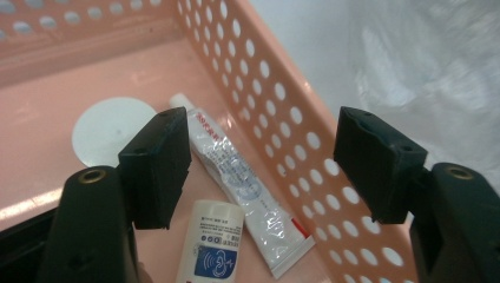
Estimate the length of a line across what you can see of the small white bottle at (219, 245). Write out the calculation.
Actual size ~ 2.9 cm
Endpoints: (185, 239), (239, 249)
Size in pixels = sqrt((239 - 185)**2 + (249 - 239)**2) = 55 px
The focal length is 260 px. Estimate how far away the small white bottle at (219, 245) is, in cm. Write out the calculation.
Depth = focal length * actual size / size in pixels = 260 * 2.9 / 55 = 13.7 cm
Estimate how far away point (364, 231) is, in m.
0.116
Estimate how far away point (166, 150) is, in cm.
8.1
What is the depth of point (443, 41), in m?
0.269
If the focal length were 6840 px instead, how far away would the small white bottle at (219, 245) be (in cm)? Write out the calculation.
Depth = focal length * actual size / size in pixels = 6840 * 2.9 / 55 = 360.7 cm
